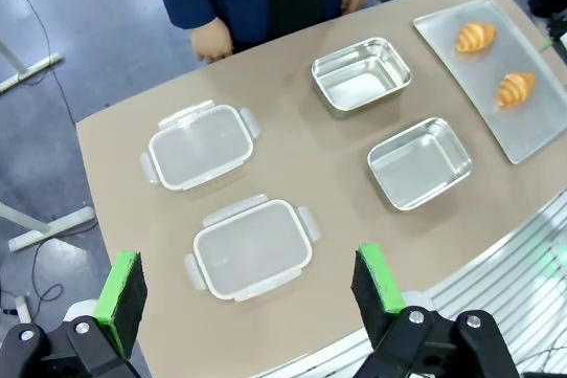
**Placing a thin print of this photo face up on a lightbox and looking down, which side would the tray located at (523, 130) appear on: left or right?**
Right

**If the container located at (253, 246) were used as a stand-in for the size of the croissant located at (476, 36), would that overestimate or underestimate the size of the croissant?**
Overestimate

**If an opening were sized for the croissant but the container located at (253, 246) needed to pass through, would it be too narrow or too wide?**
Too narrow

**A crop window starts centred on the image; to bring it closer to the croissant, should it slide right or left?**
Right

